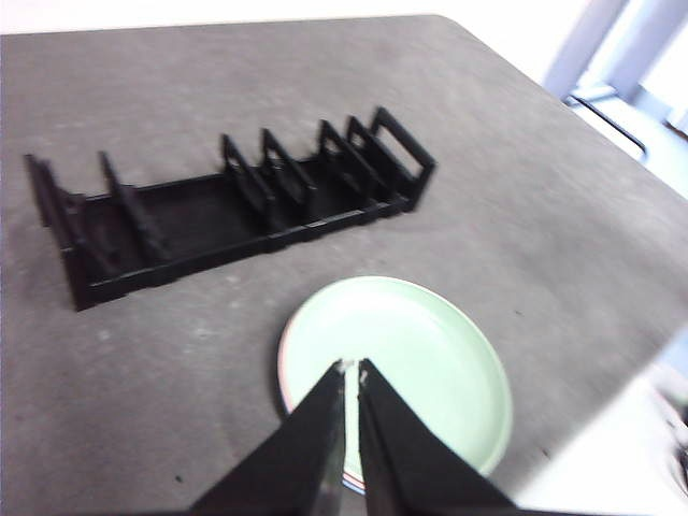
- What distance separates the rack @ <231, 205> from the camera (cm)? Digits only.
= 54.9
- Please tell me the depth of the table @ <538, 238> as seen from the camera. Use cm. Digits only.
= 67.9
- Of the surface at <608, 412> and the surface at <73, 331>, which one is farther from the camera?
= surface at <608, 412>
